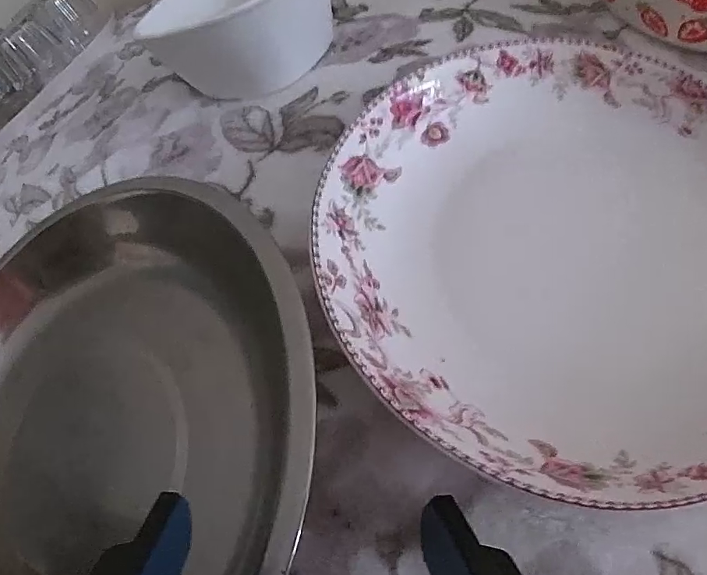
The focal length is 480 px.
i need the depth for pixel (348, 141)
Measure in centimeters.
16.8 centimeters.
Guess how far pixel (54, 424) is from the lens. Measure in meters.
0.177 meters.
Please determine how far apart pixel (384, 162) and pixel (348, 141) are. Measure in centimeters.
1.7 centimeters.
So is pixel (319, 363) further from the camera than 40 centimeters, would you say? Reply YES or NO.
NO.
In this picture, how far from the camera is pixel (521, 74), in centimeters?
18.2 centimeters.
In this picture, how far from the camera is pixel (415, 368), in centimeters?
13.2 centimeters.
